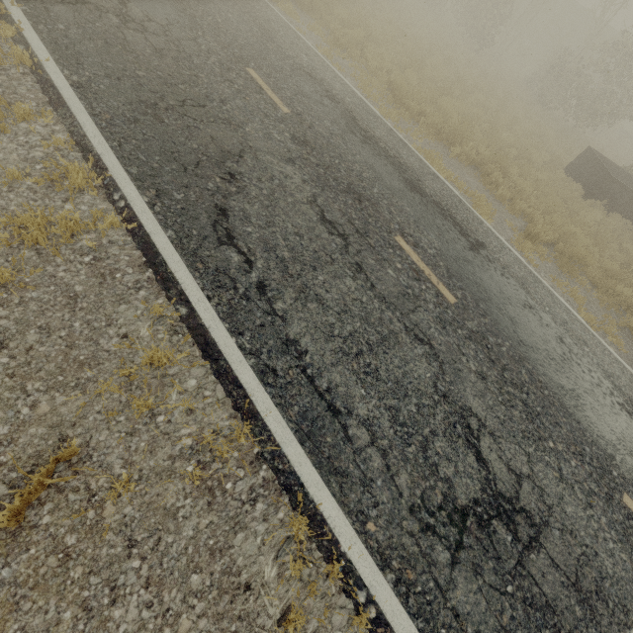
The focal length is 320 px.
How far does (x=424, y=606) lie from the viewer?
111 inches

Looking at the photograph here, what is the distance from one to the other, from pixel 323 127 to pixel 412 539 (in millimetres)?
7257

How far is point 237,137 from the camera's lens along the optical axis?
531 cm

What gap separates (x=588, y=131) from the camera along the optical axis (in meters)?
23.8

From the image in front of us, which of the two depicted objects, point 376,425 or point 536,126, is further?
point 536,126

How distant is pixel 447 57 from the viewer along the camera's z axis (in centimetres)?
1650

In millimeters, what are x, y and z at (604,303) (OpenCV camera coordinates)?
(7451, -345, 8180)

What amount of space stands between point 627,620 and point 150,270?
6.52m

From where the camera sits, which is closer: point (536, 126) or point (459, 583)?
point (459, 583)

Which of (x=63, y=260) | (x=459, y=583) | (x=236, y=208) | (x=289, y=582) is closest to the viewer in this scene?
(x=289, y=582)

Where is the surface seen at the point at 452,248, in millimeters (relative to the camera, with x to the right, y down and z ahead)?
(2665, -1328, 6203)

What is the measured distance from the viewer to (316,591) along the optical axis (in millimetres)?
2566

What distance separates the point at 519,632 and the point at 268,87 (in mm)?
9121

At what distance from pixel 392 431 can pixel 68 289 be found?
3.73 meters

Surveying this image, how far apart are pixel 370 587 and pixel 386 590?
0.15 meters

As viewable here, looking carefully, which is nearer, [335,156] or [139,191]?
[139,191]

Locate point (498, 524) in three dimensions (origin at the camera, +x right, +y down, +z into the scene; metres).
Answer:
(2.00, 2.28, 3.46)

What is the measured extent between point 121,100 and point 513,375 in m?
7.25

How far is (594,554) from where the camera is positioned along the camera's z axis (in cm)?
372

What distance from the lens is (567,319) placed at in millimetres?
6699

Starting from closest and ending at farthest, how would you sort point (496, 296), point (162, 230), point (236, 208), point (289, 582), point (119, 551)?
point (119, 551) → point (289, 582) → point (162, 230) → point (236, 208) → point (496, 296)

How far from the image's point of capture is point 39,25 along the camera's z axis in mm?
4949

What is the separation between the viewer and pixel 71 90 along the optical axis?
449 cm
